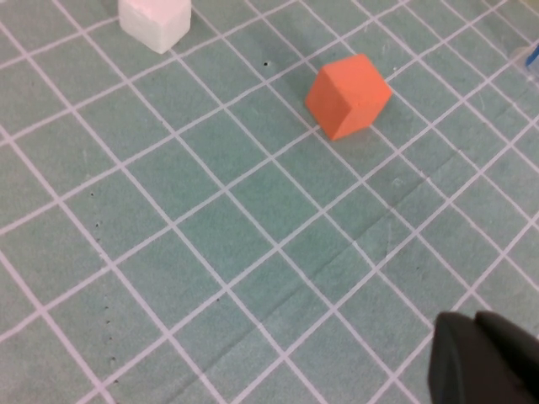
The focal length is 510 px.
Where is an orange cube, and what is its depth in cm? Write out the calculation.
Pixel: (349, 94)
Edges: (315, 118), (378, 73)
Apparent span = √((378 − 315)² + (118 − 73)²) = 77 px
Actual span ≈ 5.0 cm
Distance = focal length × actual span ÷ apparent span = 510 × 5.0 ÷ 77 = 33.1 cm
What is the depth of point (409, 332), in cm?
30.0
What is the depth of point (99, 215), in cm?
28.7
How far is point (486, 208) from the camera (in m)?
0.36
